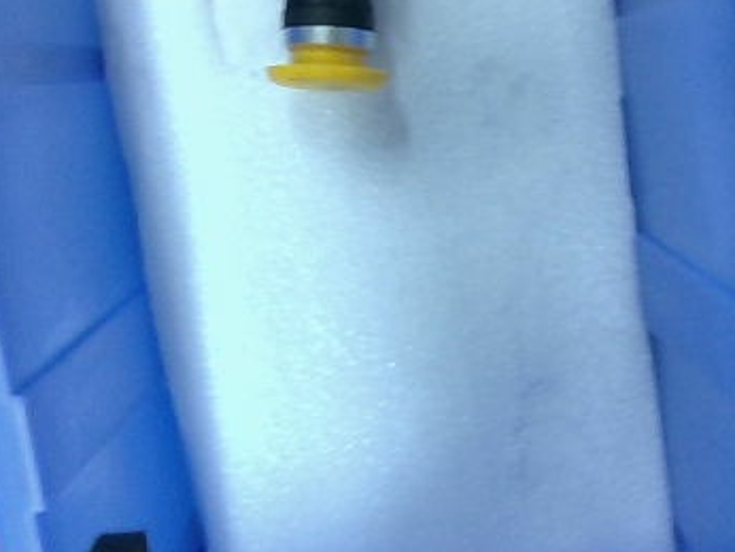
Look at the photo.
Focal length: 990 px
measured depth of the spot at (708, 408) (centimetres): 29
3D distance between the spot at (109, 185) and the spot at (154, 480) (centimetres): 10
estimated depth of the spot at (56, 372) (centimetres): 29
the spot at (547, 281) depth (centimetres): 34
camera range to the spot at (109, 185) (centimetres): 34
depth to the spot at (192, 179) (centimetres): 34
